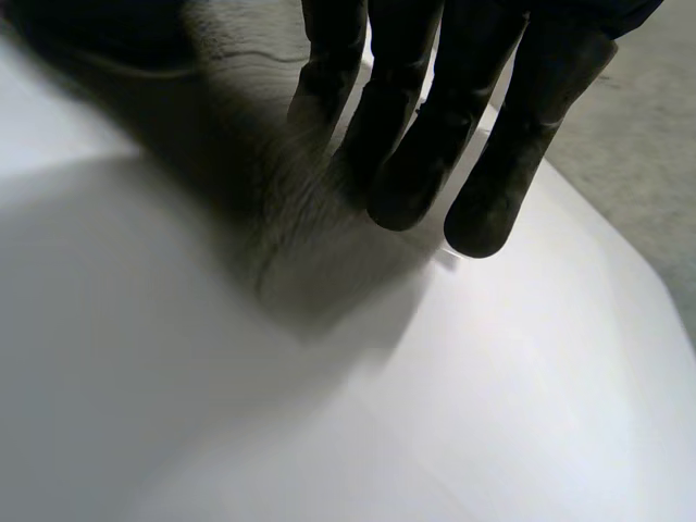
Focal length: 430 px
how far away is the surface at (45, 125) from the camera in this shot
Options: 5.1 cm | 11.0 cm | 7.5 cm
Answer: 11.0 cm
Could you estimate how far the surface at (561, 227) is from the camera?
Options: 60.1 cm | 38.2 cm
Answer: 38.2 cm
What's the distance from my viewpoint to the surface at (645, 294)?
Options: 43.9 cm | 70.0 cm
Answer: 43.9 cm
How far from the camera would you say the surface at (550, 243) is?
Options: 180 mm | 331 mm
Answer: 331 mm
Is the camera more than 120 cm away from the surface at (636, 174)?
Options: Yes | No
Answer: No
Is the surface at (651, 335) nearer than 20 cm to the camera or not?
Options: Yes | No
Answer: No
